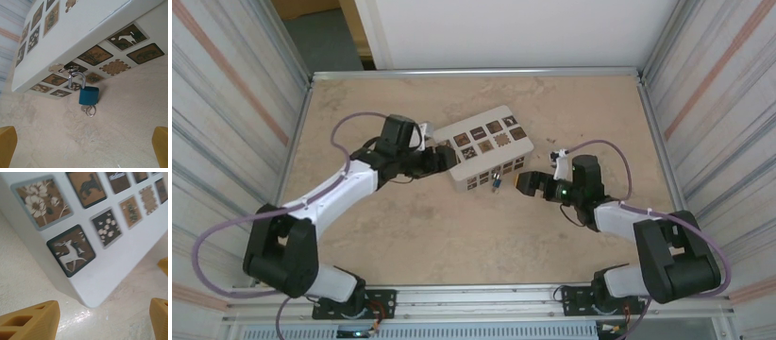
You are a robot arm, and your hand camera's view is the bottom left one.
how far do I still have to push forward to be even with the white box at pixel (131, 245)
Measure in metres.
Approx. 0.102 m
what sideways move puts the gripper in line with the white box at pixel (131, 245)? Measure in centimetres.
Right by 3.8 cm
